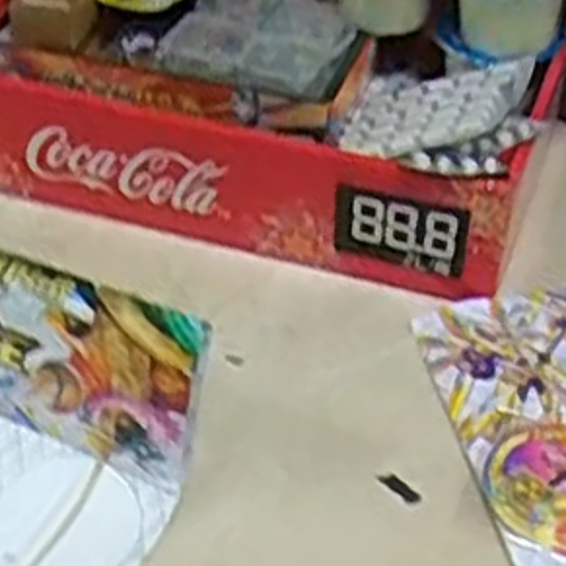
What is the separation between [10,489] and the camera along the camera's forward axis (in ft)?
2.301

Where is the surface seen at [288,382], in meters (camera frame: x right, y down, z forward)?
(0.004, 0.065, 0.785)

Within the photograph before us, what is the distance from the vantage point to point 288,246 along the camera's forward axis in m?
0.856

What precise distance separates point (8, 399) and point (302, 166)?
242 millimetres

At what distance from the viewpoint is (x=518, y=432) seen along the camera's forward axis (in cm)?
73.3

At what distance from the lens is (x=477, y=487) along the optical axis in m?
0.698

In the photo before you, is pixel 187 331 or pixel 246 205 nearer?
pixel 187 331

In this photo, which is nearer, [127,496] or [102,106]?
[127,496]

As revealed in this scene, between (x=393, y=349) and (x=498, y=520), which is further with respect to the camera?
(x=393, y=349)

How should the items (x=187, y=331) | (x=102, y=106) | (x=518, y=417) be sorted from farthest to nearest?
(x=102, y=106) > (x=518, y=417) > (x=187, y=331)

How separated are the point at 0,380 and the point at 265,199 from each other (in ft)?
0.743

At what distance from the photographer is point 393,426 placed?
0.744m

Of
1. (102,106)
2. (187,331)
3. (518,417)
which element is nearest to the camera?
(187,331)

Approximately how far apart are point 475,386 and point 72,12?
39.4cm

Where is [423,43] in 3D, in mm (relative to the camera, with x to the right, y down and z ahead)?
(104, -178, 914)

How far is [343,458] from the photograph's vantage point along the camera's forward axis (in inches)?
28.69

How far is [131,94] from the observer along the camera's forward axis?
0.851 meters

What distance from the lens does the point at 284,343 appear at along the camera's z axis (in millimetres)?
817

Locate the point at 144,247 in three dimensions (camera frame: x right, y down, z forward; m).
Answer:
(-0.097, -0.024, 0.854)

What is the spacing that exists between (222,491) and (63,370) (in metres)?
0.117

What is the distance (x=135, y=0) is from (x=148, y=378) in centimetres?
37.5

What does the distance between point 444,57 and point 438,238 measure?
176 millimetres

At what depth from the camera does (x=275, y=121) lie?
821mm
